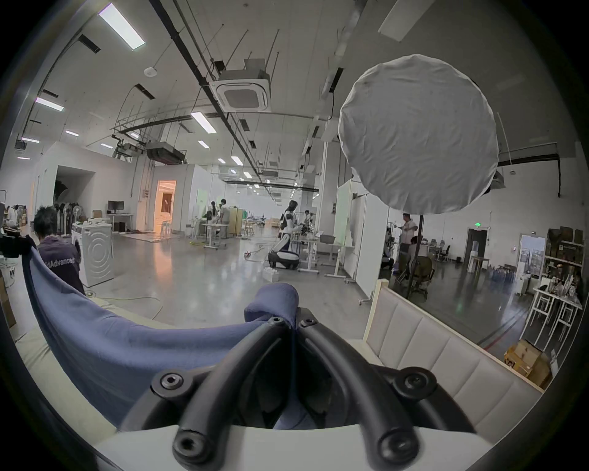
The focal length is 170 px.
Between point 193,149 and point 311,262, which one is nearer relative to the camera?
point 311,262

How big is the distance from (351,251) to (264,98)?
357.6 centimetres

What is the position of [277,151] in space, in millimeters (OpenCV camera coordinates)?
(-770, -3846, 7281)

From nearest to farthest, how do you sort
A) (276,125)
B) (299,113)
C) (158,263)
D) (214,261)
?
(158,263) < (214,261) < (299,113) < (276,125)

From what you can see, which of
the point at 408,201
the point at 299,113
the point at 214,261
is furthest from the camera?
the point at 299,113

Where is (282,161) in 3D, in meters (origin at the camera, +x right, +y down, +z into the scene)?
(-0.540, -3.311, 7.323)

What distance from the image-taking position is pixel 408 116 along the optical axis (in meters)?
0.54

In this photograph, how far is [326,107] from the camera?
3859mm

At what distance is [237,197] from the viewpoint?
6.74m

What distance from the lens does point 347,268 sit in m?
3.85

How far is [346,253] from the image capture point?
405.2cm

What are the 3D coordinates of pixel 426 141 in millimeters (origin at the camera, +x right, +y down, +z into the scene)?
(591, -426, 559)

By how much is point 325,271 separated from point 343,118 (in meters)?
3.67

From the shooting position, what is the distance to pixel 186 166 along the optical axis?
19.447 feet

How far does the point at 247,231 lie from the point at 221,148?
387.0 cm

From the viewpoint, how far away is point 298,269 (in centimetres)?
391.3

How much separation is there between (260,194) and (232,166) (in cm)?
197.8

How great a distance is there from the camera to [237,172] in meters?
7.12

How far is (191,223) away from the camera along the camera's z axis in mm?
6176

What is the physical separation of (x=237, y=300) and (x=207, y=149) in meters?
6.97

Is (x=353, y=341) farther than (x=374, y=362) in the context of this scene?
Yes

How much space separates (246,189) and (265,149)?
2.23 meters

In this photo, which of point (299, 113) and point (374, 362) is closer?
point (374, 362)
